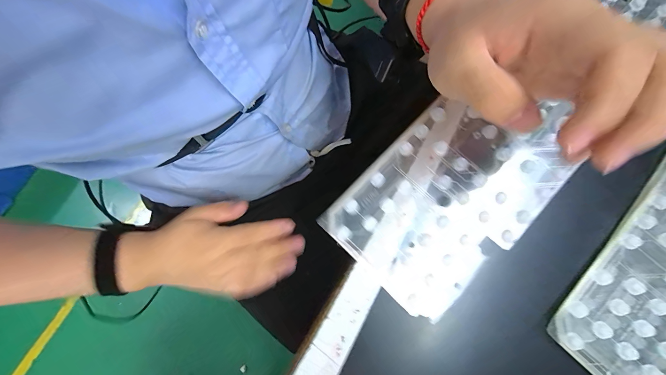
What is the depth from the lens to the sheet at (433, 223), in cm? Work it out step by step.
Edges: (567, 102), (383, 287)
Actual span parallel to the image plane ≈ 19.7 cm
Apparent span = √((567 - 383)² + (287 - 102)²) = 261 px
Focal length ≈ 280 px
Depth = focal length × actual span / apparent span = 280 × 19.7 / 261 = 21.1 cm
